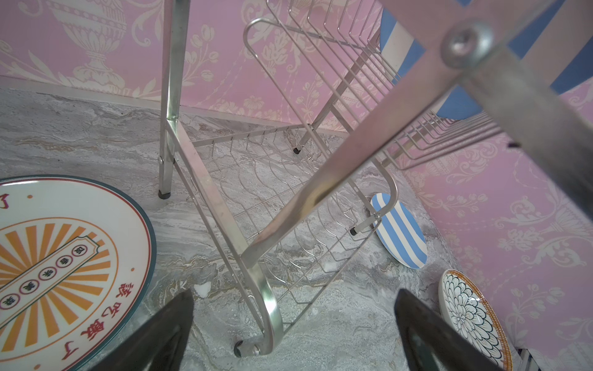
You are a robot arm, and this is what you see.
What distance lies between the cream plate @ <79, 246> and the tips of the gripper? 28.1cm
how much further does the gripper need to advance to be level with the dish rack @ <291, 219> 3.2cm
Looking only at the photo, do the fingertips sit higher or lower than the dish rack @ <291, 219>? lower
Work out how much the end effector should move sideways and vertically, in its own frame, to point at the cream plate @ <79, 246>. 24.3cm to the left, 7.8cm down
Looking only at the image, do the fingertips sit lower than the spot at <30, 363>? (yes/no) no
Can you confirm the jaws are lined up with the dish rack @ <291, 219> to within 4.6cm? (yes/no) yes
